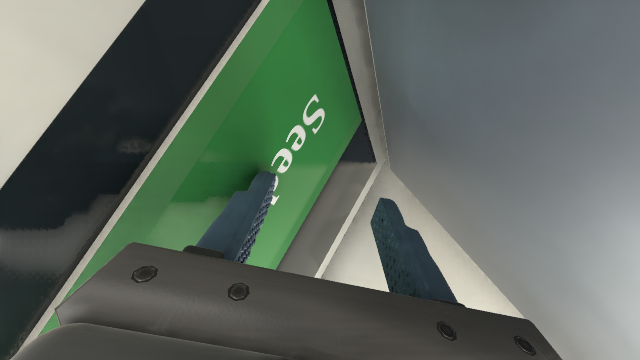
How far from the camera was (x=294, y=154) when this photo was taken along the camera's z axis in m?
0.168

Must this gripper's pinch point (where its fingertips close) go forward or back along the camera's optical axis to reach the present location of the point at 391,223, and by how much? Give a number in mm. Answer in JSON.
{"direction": "back", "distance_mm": 28}

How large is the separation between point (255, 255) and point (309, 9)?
6.31 inches

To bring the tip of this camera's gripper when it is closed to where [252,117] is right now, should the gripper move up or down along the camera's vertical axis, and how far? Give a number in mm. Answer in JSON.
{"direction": "up", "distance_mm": 44}

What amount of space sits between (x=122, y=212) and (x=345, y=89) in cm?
15.8

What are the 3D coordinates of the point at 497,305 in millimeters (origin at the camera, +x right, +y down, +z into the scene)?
(243, 172, 332)

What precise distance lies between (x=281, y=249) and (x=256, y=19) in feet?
0.557

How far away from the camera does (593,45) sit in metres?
0.064

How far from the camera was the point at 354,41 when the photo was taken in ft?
0.590

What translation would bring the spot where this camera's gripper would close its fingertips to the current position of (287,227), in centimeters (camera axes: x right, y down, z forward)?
(-3.1, 2.8, 5.3)

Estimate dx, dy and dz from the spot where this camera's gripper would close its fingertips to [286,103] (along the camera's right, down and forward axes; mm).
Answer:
(-22, -56, -13)

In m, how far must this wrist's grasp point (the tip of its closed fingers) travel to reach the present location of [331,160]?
0.075

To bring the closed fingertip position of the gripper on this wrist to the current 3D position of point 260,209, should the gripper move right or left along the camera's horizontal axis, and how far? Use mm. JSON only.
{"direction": "left", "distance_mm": 30}

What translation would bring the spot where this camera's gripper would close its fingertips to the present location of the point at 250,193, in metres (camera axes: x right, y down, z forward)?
(-0.037, -0.005, -0.036)

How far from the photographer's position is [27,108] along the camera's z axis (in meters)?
0.064

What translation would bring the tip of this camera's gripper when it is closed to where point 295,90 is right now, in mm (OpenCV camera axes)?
(-17, -64, -11)

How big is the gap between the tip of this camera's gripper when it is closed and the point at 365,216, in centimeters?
29.0

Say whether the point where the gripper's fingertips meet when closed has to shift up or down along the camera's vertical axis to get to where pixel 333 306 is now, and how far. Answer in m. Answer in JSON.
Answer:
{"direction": "down", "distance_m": 0.018}

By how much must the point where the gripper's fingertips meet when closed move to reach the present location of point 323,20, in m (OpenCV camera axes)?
(-0.001, -0.101, -0.016)

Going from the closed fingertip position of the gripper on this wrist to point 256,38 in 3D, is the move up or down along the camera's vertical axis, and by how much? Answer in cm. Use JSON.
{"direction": "up", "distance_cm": 7.4}
